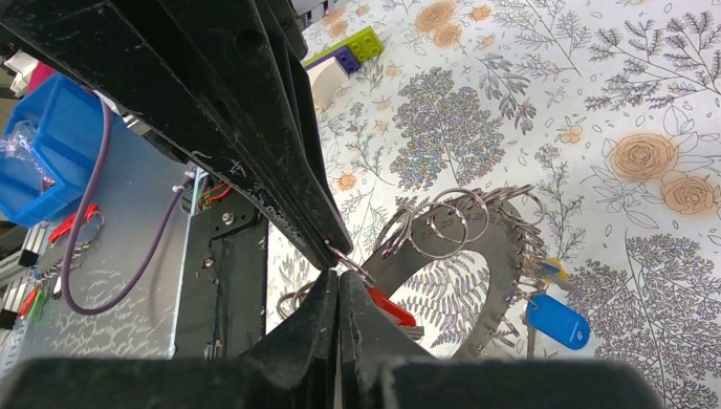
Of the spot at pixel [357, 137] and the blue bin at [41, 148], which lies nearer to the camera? the spot at pixel [357, 137]
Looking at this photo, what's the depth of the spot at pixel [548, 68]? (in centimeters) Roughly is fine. 40 cm
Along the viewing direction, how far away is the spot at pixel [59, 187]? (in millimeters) 693 mm
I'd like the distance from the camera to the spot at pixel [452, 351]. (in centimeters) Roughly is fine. 32 cm
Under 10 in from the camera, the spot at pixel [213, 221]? no
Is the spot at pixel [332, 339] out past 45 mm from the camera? yes
